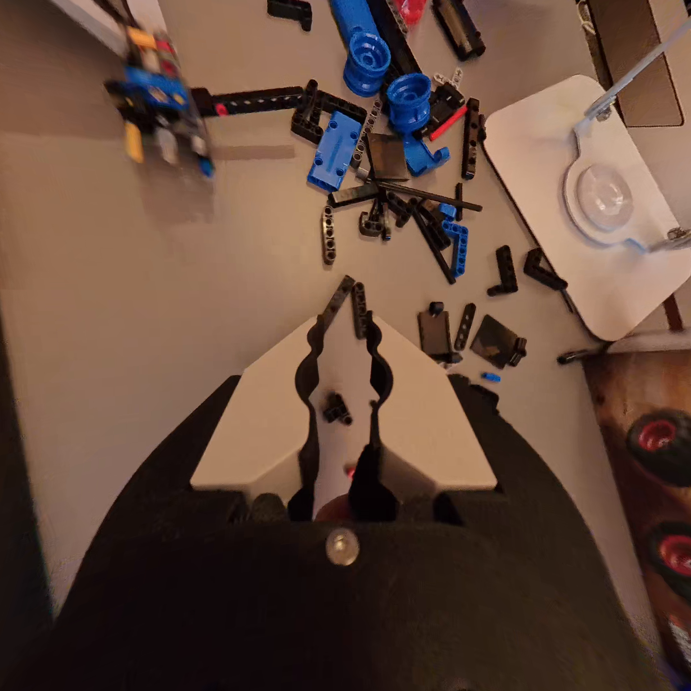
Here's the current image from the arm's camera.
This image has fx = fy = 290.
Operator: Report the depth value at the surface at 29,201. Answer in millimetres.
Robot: around 163 mm
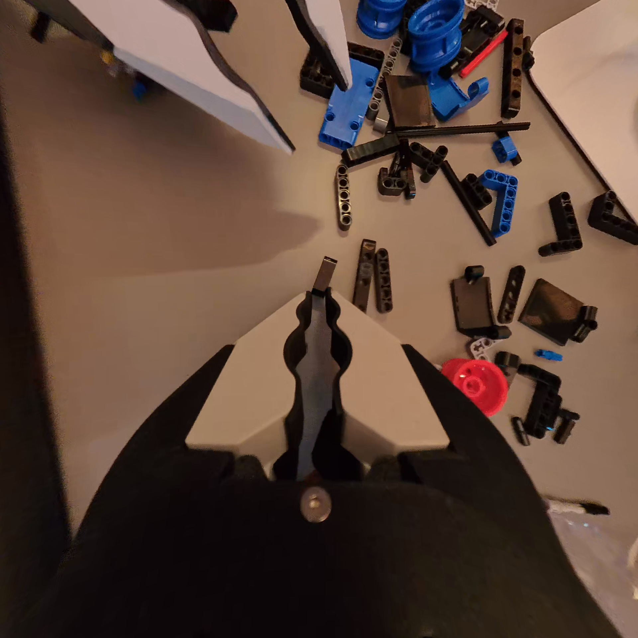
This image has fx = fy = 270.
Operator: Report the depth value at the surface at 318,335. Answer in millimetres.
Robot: around 162 mm
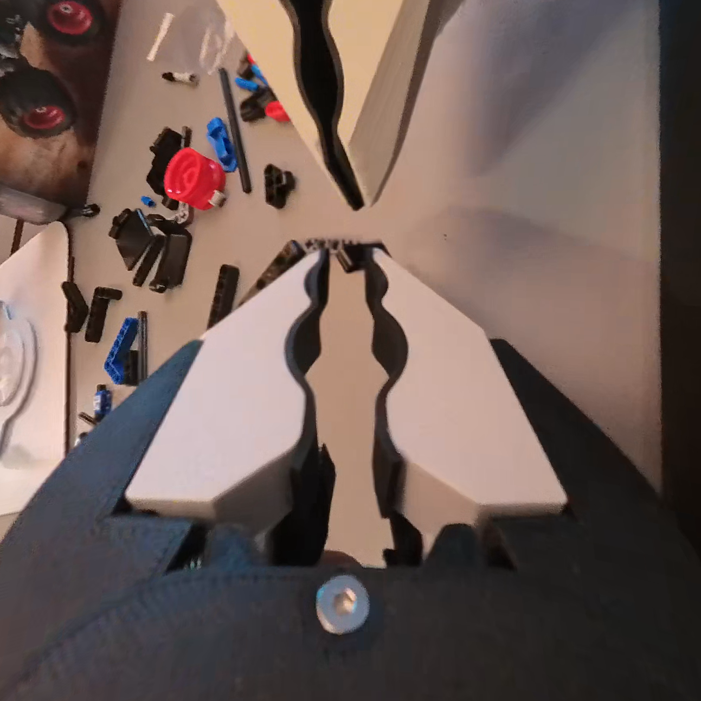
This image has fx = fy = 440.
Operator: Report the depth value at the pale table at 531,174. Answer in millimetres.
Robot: around 155 mm
